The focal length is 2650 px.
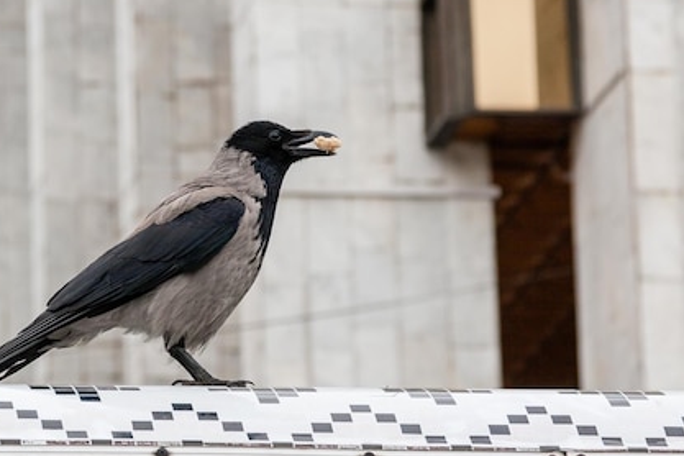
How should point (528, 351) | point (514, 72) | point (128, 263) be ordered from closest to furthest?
point (128, 263) < point (514, 72) < point (528, 351)

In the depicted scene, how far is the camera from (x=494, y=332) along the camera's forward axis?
91.0 feet

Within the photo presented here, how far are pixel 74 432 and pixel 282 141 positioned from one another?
12.1 ft

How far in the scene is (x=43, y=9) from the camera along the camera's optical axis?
32872 mm

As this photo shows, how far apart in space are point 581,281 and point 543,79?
2.12m

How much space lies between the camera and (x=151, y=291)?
7082 mm

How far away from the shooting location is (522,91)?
2726 cm

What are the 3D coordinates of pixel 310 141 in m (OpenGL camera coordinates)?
(-0.10, 0.27, -8.18)

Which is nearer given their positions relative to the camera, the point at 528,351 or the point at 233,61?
the point at 233,61

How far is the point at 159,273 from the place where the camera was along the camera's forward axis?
7.02 metres

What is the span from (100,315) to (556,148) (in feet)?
71.2

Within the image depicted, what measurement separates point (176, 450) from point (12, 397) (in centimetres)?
30

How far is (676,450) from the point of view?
15.5 ft

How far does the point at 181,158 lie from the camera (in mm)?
29884

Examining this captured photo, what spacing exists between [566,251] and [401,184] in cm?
708

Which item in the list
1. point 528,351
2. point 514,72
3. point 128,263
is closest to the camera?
point 128,263

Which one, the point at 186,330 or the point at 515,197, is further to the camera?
the point at 515,197

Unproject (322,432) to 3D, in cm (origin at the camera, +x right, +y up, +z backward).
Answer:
(-3, -36, -462)

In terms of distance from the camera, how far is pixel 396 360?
27305mm

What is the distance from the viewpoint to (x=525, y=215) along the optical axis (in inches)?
1232

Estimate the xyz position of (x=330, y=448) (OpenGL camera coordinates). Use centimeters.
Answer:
(-2, -38, -460)

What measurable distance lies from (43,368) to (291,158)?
960 inches
